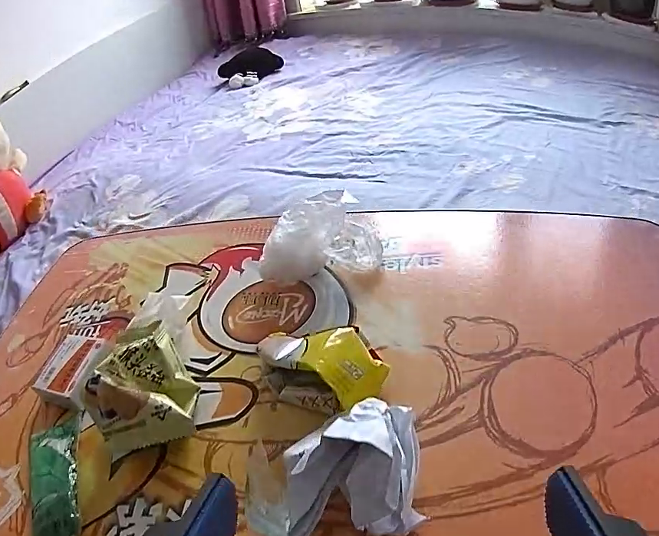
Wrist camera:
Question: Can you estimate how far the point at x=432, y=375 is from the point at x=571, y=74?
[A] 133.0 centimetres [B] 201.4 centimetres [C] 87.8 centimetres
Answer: A

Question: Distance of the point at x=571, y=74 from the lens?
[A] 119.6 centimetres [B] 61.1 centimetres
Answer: A

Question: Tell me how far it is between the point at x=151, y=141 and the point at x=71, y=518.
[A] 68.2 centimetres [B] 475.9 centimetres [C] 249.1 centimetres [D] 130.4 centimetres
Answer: D

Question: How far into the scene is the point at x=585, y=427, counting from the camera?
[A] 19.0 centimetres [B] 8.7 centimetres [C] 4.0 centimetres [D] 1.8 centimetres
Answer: A

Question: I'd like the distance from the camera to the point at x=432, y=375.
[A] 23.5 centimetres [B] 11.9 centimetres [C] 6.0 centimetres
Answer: A

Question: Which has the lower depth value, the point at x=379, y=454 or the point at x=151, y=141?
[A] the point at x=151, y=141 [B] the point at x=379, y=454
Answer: B

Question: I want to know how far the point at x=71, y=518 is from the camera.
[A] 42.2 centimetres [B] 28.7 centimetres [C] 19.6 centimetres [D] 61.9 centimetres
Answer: C

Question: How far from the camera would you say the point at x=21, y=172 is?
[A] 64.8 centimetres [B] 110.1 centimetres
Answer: B

